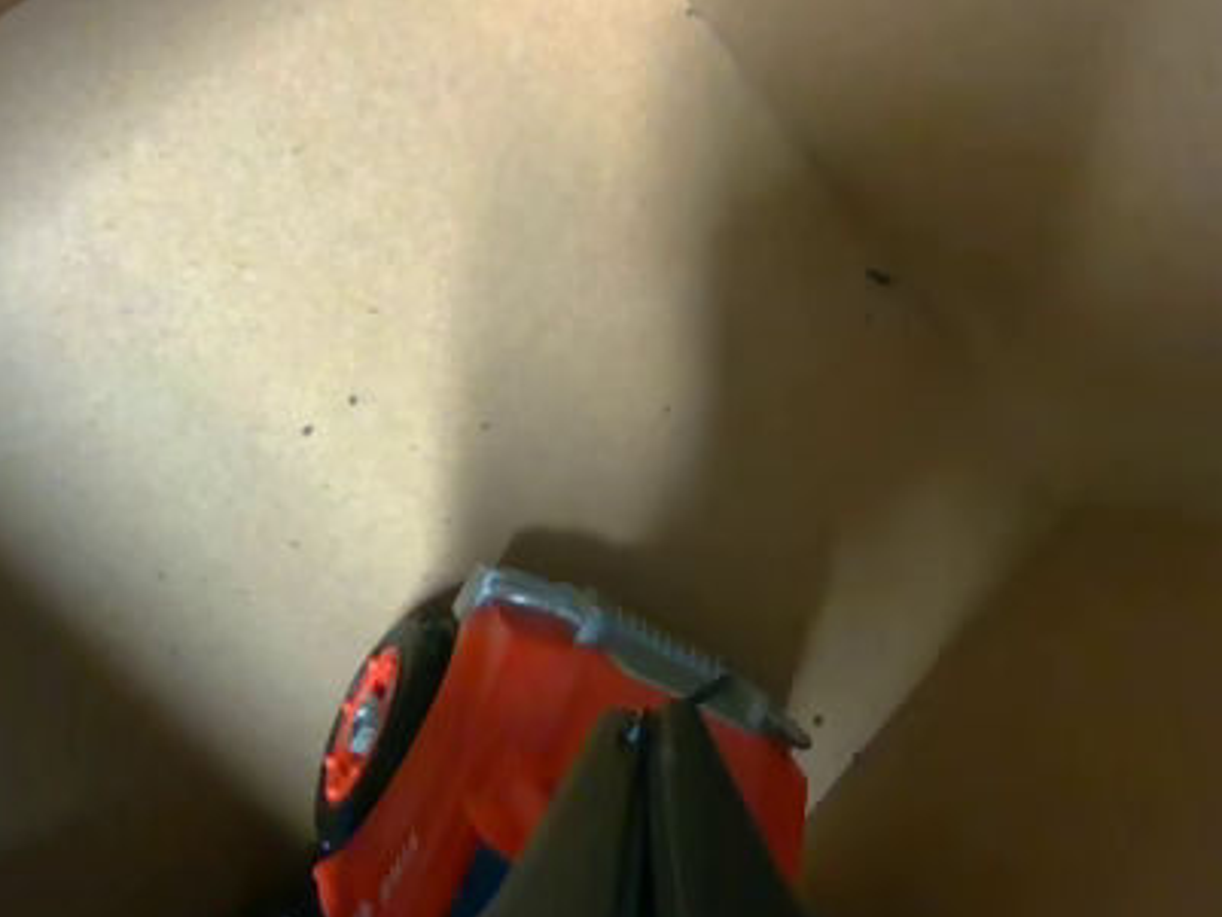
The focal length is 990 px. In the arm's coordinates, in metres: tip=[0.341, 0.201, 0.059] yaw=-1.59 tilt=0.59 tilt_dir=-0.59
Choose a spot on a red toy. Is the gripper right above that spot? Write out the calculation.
Red toy: at (486, 686)
Going straight down, the gripper lands at: (539, 699)
Gap right in the picture ≈ -0.007 m
Gap up in the picture ≈ 0.002 m
Picture right, in the arm's axes = (cos(yaw), sin(yaw)) = (cos(-1.59), sin(-1.59)) = (-0.019, -1.000)
Picture up, in the arm's axes = (-sin(yaw), cos(yaw)) = (1.000, -0.019)
Move = gap right × picture right + gap up × picture up = -0.007 × (-0.019, -1.000) + 0.002 × (1.000, -0.019) = (0.002, 0.007) m
Target = tip + move = (0.341, 0.201) + (0.002, 0.007) = (0.343, 0.208) m
Length of the move = √(0.002² + 0.007²) = 0.007 m
Lined up (within 0.02 m)? 0.007 < 0.02, so yes
